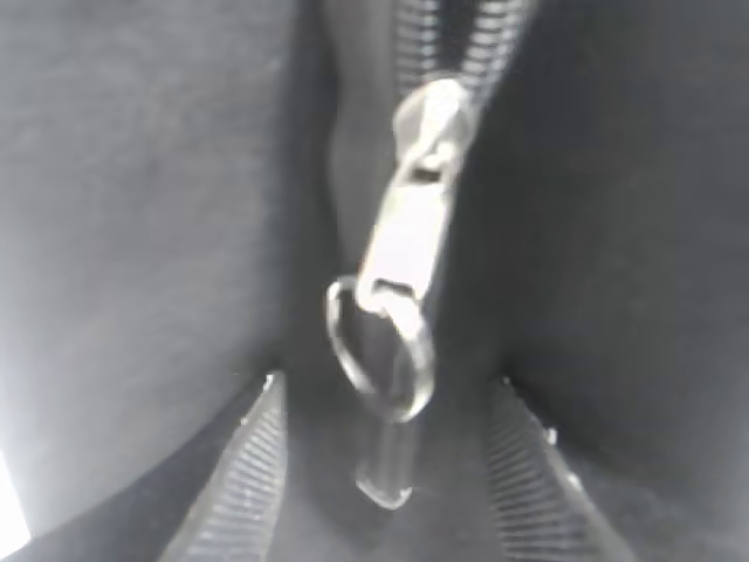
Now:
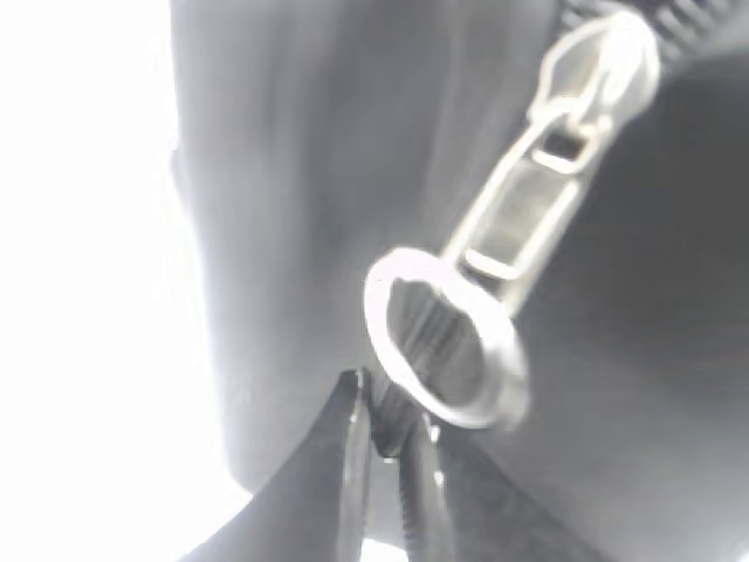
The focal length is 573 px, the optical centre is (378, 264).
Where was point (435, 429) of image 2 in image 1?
moved
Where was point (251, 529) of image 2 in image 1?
on the gripper
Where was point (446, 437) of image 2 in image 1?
on the gripper
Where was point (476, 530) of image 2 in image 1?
on the gripper
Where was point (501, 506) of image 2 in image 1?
on the gripper
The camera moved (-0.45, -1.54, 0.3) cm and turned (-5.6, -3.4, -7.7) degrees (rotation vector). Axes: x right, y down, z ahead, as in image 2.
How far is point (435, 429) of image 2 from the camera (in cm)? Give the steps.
In image 1: it moved, so can't triangulate
Estimated depth: about 9.2 cm
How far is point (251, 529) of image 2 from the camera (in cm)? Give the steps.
In image 1: it moves with the camera, so can't triangulate
Estimated depth: about 6.7 cm
